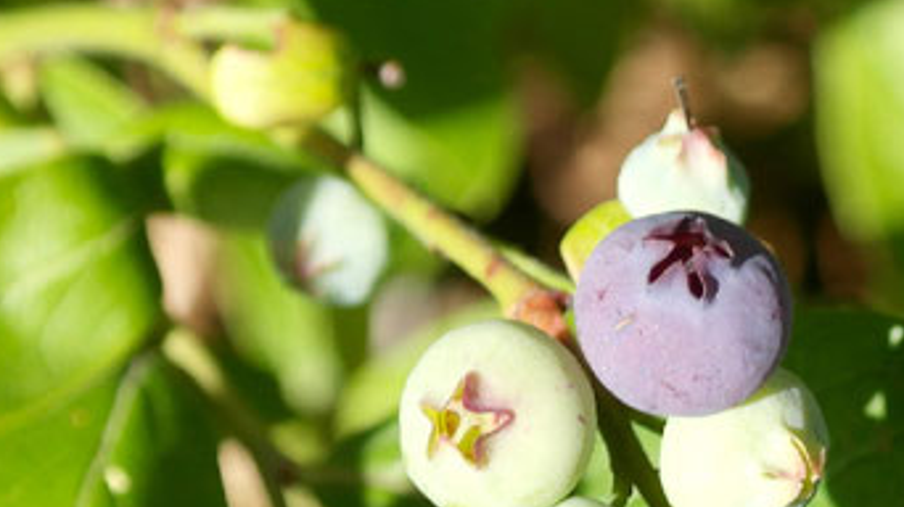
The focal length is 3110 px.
How much is the distance from the purple blueberry located at (x=683, y=312) to the berry cluster located at (x=712, y=473)? Answer: 1.0cm
Using depth, how far is the point at (x=96, y=188) from the point at (x=487, y=349)? Answer: 4.6cm
Measure how far the point at (x=93, y=231) and the point at (x=85, y=371) are from each other. Answer: 0.9cm
Guess how far the berry cluster located at (x=712, y=473) is from the lens. Answer: 16.7cm
Where along the depth axis is the purple blueberry located at (x=683, y=312), counting from the camera? Answer: 16.2cm
What's the distance to the point at (x=85, y=371) from the camera position? Answer: 20.1cm
Depth to the point at (x=93, y=231), please. Answer: 20.2cm
